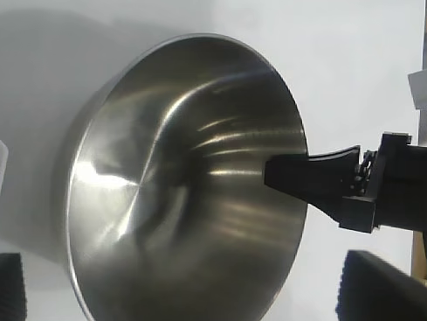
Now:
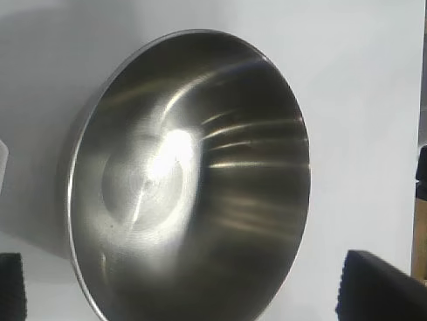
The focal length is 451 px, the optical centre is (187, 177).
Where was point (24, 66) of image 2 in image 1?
[26, 70]
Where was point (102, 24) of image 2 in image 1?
[103, 30]
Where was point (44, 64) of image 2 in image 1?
[46, 68]
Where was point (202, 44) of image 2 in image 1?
[201, 51]
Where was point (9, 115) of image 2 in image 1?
[9, 118]
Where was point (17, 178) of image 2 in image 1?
[16, 181]
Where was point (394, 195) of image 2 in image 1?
hidden
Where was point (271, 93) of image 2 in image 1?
[268, 101]
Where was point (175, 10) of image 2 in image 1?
[176, 18]
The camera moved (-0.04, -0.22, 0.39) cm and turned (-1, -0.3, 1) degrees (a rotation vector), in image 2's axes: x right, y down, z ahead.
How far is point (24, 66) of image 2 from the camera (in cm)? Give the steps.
Match in image 1: (26, 70)
Lens distortion: small
With the camera's turn undone = (26, 70) rotated by (1, 0.3, -1) degrees = (26, 65)
Parallax in x = 26 - 24 = 2 px, too small to triangulate
Depth by eye ≈ 31.9 cm
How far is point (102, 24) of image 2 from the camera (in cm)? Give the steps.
Match in image 1: (103, 30)
Lens distortion: small
With the camera's turn undone = (103, 30) rotated by (1, 0.3, -1) degrees = (102, 23)
Parallax in y = 23 - 24 = -1 px, too small to triangulate
Depth by eye ≈ 35.5 cm
